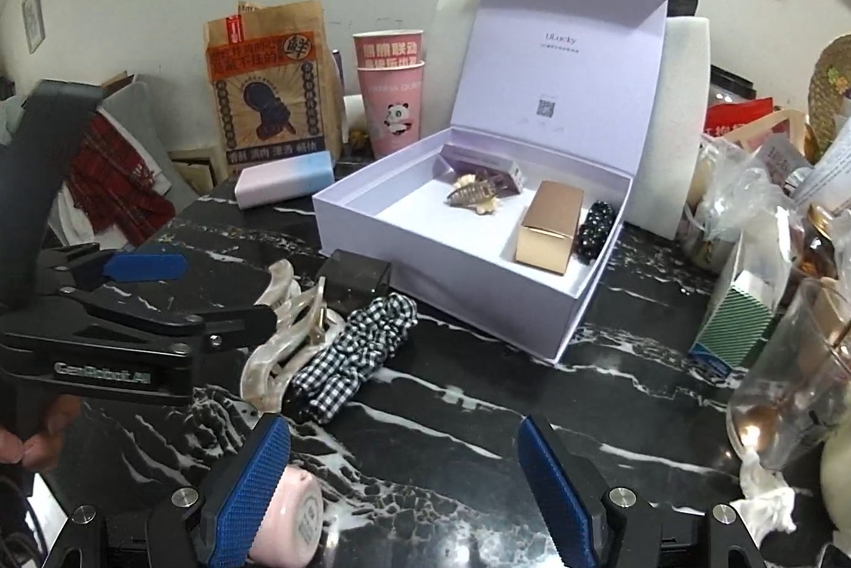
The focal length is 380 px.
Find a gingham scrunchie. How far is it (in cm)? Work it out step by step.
Position in the image: (375, 332)
Edge pixels: (304, 405), (406, 297)
Apparent size = sqrt((406 - 304)^2 + (405 - 297)^2) = 149 px
True size: about 9.3 cm
Distance from the camera = focal length * true size / apparent size = 380 * 9.3 / 149 = 23.7 cm
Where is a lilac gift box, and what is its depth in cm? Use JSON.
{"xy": [558, 83], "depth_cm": 33.1}
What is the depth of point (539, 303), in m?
0.221
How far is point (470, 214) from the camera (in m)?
0.371
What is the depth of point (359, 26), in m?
0.578
